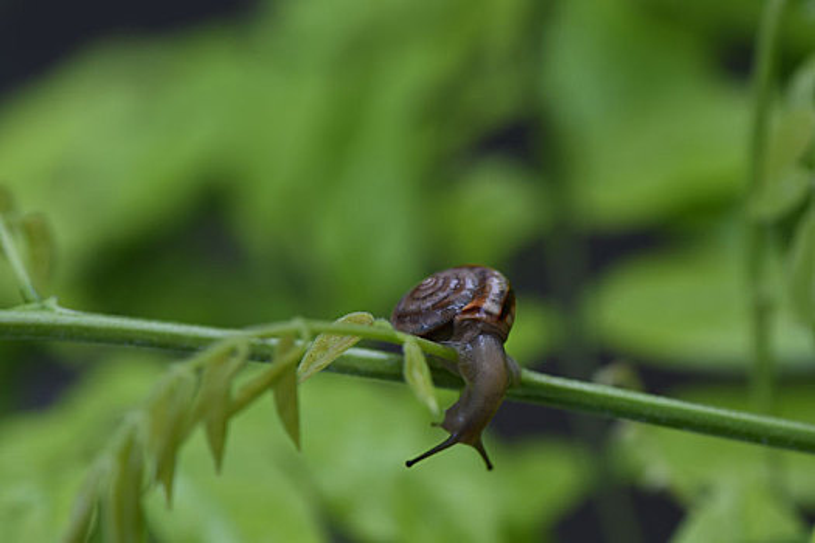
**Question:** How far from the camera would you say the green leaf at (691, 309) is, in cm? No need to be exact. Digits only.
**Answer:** 24

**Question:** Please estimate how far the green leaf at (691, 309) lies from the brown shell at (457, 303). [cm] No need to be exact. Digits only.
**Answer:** 11

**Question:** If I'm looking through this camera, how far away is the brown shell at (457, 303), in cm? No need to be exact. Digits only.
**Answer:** 15

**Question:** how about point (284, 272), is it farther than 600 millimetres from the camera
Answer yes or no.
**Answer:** no

